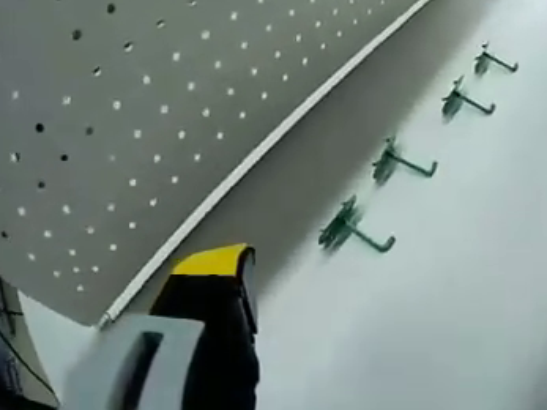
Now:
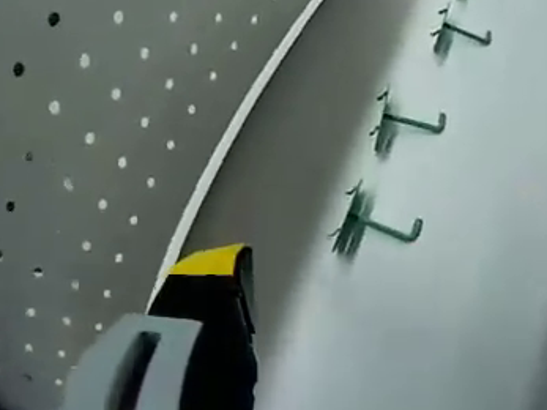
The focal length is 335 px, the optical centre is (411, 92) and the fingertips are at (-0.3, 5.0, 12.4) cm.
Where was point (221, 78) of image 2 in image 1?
[246, 118]
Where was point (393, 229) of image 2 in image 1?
[371, 239]
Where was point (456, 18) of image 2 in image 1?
[468, 89]
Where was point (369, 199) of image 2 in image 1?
[360, 213]
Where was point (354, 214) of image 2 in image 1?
[343, 220]
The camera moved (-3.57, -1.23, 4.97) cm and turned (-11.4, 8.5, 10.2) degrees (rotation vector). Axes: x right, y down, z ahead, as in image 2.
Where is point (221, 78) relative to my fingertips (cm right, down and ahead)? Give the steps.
Match in image 1: (246, 118)
Lens distortion: too large to triangulate
Estimated depth ≈ 19.3 cm
Right of the camera ≈ -12.4 cm
Down from the camera ≈ -0.9 cm
Offset = (right, down, depth) − fingertips = (-12.4, -0.9, 19.3) − (-0.3, 5.0, 12.4) = (-12.1, -5.9, 6.9) cm
Would the fingertips close on that exact spot? no
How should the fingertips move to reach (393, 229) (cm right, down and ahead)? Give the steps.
Match in image 1: (371, 239)
Lens distortion: too large to triangulate
Estimated depth ≈ 17.8 cm
Right of the camera ≈ -1.0 cm
Down from the camera ≈ 7.8 cm
Offset = (right, down, depth) − fingertips = (-1.0, 7.8, 17.8) − (-0.3, 5.0, 12.4) = (-0.7, 2.8, 5.4) cm
Would the fingertips close on that exact spot? no
